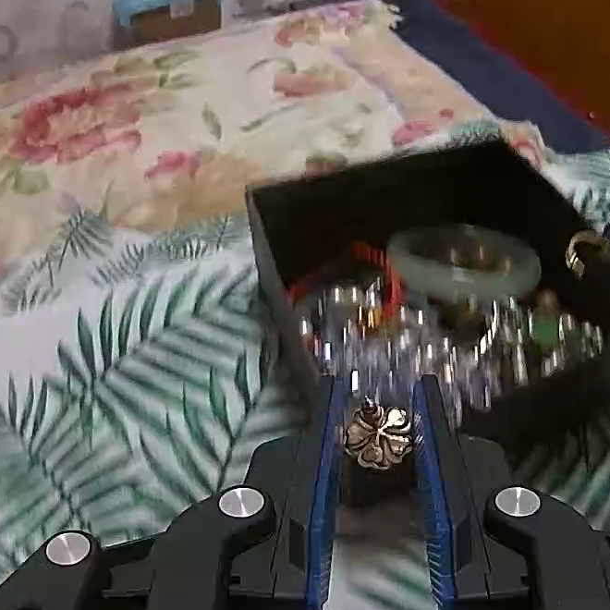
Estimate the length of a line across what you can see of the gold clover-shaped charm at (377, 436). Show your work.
Actual size ≈ 1.4 cm
Edge pixels: (367, 468), (387, 408)
Size in pixels = √((387 − 367)² + (468 − 408)²) = 63 px
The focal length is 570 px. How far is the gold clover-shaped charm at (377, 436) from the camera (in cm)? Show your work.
Distance from the camera = focal length × actual size ÷ size in pixels = 570 × 1.4 ÷ 63 = 12.7 cm
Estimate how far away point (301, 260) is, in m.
0.259
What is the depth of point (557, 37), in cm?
159.6
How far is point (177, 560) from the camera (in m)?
0.063
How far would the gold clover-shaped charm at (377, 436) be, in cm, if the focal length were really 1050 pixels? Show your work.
Distance from the camera = focal length × actual size ÷ size in pixels = 1050 × 1.4 ÷ 63 = 23.3 cm
